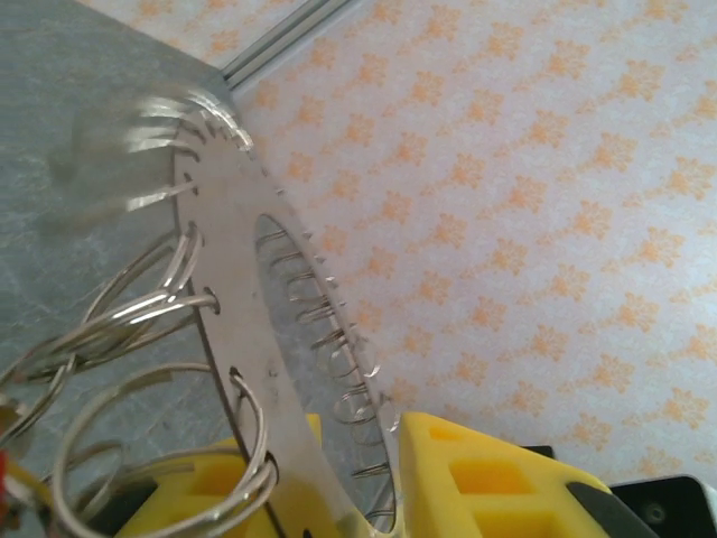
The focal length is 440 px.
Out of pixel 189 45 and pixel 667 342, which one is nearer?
pixel 667 342

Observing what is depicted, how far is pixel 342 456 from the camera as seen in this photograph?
58.3cm

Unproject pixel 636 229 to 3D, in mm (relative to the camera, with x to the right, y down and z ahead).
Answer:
(383, -55, 589)

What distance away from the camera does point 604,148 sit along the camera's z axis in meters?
0.592

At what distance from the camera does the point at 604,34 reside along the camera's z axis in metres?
0.577

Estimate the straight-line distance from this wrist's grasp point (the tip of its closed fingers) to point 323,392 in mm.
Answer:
533

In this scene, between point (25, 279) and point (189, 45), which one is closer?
point (25, 279)

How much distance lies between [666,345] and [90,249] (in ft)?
2.290

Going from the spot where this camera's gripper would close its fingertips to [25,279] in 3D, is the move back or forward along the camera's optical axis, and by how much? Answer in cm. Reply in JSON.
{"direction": "forward", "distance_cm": 23.1}

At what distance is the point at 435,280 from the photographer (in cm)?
69.8

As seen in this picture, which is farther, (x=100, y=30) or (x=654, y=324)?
(x=654, y=324)

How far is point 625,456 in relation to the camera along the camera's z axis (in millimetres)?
627

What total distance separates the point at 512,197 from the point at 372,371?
0.359m

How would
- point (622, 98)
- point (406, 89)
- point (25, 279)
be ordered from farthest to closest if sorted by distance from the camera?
1. point (406, 89)
2. point (622, 98)
3. point (25, 279)

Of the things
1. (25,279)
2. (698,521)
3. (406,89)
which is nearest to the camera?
(698,521)

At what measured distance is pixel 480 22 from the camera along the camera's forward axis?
0.631m

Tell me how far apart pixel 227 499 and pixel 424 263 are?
0.655 meters

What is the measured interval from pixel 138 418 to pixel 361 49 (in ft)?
2.013

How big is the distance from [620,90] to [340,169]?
16.28 inches

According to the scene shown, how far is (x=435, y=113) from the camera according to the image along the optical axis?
0.670 m

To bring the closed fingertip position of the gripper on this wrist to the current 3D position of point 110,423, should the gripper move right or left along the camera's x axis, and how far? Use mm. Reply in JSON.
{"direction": "left", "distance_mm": 187}

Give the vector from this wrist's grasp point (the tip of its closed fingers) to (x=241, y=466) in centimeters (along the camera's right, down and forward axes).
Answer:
(-1.9, -0.3, -2.2)

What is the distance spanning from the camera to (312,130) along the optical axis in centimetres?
74.8

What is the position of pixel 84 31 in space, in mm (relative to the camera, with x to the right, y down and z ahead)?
(-300, -266, 488)

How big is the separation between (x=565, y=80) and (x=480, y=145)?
0.452 feet

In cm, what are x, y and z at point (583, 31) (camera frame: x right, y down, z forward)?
(30.9, -31.9, 58.5)

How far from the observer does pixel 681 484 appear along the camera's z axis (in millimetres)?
166
